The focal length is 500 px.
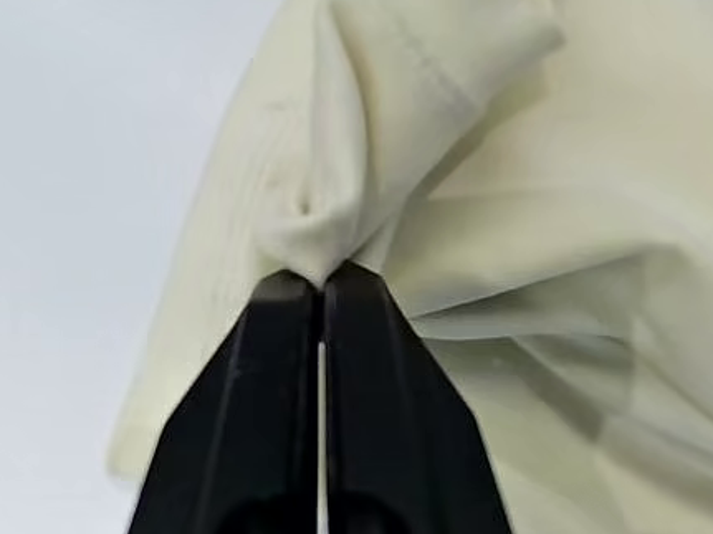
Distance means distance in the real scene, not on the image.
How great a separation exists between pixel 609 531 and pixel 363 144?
10.1 cm

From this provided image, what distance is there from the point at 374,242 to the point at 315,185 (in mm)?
14

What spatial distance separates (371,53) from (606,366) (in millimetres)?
83

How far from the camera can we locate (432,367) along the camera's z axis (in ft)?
0.223

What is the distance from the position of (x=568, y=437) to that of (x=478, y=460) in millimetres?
68

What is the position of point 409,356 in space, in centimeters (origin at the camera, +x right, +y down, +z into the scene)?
(0.7, 1.2, 6.8)

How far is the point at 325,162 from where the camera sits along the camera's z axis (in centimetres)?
8.6

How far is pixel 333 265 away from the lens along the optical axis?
0.083 metres

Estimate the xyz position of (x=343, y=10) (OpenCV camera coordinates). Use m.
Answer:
(-0.002, -0.048, 0.093)

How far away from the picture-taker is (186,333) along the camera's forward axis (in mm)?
121

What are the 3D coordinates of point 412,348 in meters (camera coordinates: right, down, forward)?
(0.008, 0.011, 0.069)

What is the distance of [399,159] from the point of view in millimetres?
88

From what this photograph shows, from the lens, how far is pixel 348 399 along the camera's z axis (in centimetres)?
6.2

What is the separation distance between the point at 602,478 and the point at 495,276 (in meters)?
0.055

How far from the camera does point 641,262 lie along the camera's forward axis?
106 mm

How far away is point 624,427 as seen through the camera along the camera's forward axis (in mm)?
111

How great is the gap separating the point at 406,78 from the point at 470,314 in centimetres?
5.0

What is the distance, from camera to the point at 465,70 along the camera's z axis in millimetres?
94
